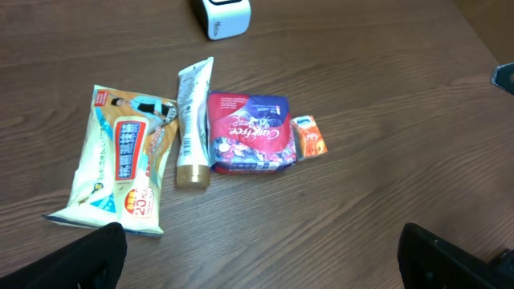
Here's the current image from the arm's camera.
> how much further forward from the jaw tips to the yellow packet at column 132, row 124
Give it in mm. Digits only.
267
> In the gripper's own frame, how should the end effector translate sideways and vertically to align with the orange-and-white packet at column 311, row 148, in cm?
right by 9.0 / down by 12.7
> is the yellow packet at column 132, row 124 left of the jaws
yes
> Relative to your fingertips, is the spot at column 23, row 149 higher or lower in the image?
higher
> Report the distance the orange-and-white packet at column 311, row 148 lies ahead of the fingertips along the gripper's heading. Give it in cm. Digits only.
32.5
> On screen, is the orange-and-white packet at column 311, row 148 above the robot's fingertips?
yes
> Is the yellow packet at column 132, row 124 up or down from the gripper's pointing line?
down
